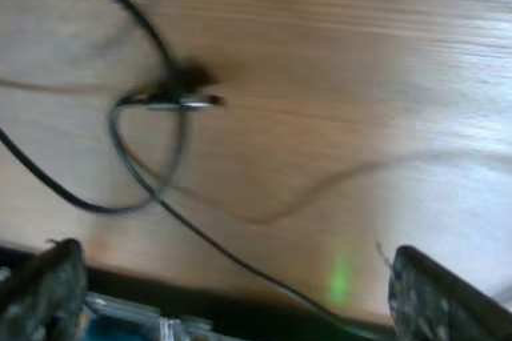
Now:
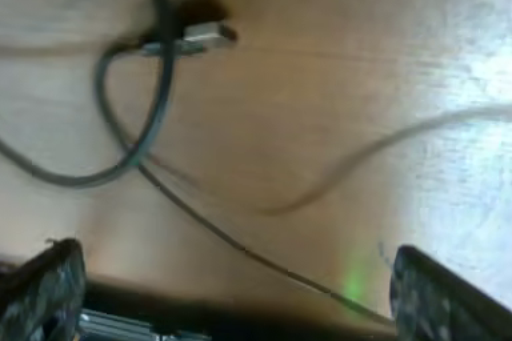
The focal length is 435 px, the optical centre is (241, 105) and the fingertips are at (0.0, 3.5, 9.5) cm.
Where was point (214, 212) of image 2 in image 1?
[209, 220]
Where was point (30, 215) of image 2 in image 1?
[49, 215]
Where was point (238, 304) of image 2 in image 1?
[239, 292]
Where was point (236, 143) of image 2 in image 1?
[225, 171]
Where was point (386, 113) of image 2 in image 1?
[344, 156]
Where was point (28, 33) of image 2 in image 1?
[53, 79]
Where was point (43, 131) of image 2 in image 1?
[64, 153]
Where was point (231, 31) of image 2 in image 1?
[219, 97]
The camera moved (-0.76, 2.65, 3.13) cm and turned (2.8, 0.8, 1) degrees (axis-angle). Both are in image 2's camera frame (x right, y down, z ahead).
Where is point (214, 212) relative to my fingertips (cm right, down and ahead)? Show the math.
In image 1: (209, 220)
Lens distortion: small
With the camera's turn undone = (209, 220) rotated by (-2.8, -0.8, -1) degrees = (205, 244)
Disparity in y = 244 - 212 = 32 px
Pixels from centre = 244 - 105 = 139 px
Depth = (focal length × move down - pixels from centre × move ahead) / disparity = (435 × 2.65 - 139 × 3.13) / 32 = (1152.75 - 435.07) / 32 = 717.68 / 32 = 22.4 cm
Right of the camera = (x - centre x) × depth / focal length = (214 - 241) × 22.4 / 435 = -1.4 cm
Down from the camera = (y - centre y) × depth / focal length = (212 - 105) × 22.4 / 435 = 5.5 cm
Offset = (right, down, depth) - fingertips = (-1.4, 5.5, 22.4) - (0.0, 3.5, 9.5) = (-1.4, 2.0, 12.9) cm
Would closing now pinch that exact spot? no
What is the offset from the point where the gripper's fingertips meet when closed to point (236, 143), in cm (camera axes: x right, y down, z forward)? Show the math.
In image 1: (225, 171)
Lens distortion: small
With the camera's turn undone = (225, 171) rotated by (-2.8, -0.8, -1) degrees = (220, 193)
Disparity in y = 193 - 143 = 50 px
Pixels from centre = 193 - 105 = 88 px
Depth = (focal length × move down - pixels from centre × move ahead) / disparity = (435 × 2.65 - 88 × 3.13) / 50 = (1152.75 - 275.44) / 50 = 877.31 / 50 = 17.5 cm
Right of the camera = (x - centre x) × depth / focal length = (236 - 241) × 17.5 / 435 = -0.2 cm
Down from the camera = (y - centre y) × depth / focal length = (143 - 105) × 17.5 / 435 = 1.5 cm
Offset = (right, down, depth) - fingertips = (-0.2, 1.5, 17.5) - (0.0, 3.5, 9.5) = (-0.2, -2.0, 8.0) cm
Would closing now pinch that exact spot? no
